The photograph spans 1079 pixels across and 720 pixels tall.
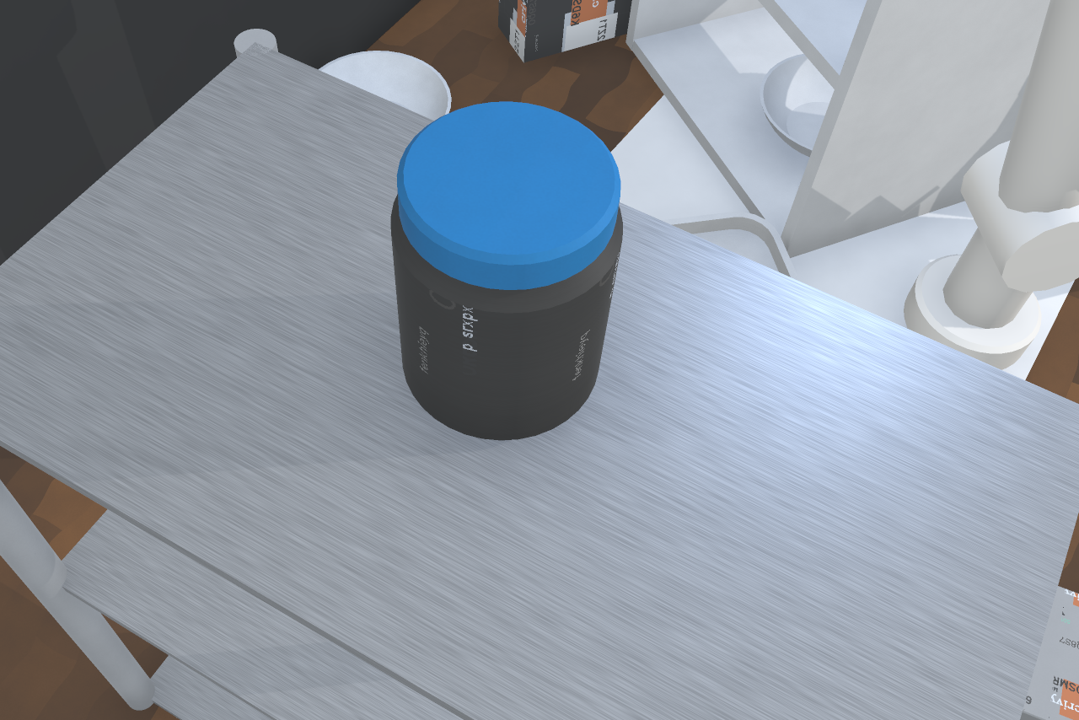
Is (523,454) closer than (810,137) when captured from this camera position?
Yes

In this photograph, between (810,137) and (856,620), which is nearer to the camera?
(856,620)

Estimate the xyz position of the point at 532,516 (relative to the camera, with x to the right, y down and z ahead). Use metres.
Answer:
(-0.002, 0.052, 0.354)

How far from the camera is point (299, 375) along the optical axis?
14.99 inches

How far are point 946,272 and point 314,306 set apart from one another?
2.050 ft

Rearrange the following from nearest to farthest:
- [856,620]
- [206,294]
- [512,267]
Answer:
1. [512,267]
2. [856,620]
3. [206,294]

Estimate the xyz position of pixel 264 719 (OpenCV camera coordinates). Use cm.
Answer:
(-17.1, 22.3, 66.1)

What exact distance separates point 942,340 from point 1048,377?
0.325 ft

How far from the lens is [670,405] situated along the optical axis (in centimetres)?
38.2

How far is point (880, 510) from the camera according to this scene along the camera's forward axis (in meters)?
0.363

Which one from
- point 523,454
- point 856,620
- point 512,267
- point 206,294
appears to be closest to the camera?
point 512,267

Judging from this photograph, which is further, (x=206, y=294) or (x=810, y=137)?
(x=810, y=137)

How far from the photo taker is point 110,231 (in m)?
0.414

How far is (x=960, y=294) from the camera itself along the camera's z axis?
0.825 metres

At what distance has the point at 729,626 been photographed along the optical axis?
336mm

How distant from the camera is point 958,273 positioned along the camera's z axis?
32.41 inches

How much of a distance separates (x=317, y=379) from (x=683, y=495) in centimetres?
13.5

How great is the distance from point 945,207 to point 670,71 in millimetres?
284

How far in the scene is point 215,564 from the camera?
33.8 centimetres

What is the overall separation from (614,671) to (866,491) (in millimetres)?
110

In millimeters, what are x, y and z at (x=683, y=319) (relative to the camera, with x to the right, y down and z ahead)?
(55, -16, 405)

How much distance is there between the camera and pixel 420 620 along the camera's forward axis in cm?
33.1

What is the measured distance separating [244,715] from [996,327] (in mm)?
619
